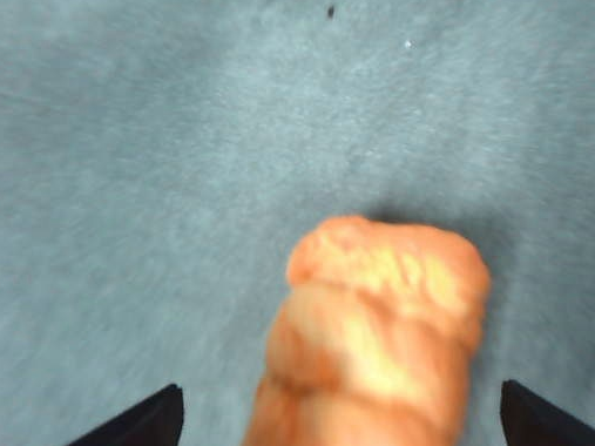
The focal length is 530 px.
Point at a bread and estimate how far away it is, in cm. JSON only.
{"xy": [374, 338], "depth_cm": 12.6}
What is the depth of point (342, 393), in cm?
12.3
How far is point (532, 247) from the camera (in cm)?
17.1
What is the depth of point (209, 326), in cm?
18.0
